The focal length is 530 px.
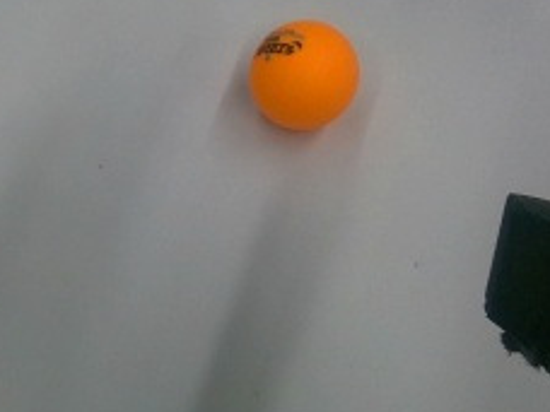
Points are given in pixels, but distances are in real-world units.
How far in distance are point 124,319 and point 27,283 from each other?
0.137 ft

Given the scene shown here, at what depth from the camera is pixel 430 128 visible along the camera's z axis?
0.721 feet

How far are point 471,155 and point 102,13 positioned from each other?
0.557ft

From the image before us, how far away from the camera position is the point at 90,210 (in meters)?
0.203

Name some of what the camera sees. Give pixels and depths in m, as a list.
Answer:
- ball (302,75): 0.183 m

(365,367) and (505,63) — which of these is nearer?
(365,367)

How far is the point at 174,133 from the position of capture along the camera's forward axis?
0.704ft

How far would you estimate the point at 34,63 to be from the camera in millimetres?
221

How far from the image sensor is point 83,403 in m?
0.184

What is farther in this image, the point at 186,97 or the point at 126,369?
the point at 186,97

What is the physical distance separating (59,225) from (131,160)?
40 millimetres

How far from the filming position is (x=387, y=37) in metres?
0.231

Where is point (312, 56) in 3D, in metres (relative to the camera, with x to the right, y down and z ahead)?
(0.012, -0.052, 0.182)

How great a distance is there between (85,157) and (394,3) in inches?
5.90

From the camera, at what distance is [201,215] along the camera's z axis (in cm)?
20.5

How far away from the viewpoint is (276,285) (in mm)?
199

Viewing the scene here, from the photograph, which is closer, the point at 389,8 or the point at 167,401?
the point at 167,401

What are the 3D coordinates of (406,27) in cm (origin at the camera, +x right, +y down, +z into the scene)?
(5.5, -7.7, 23.3)
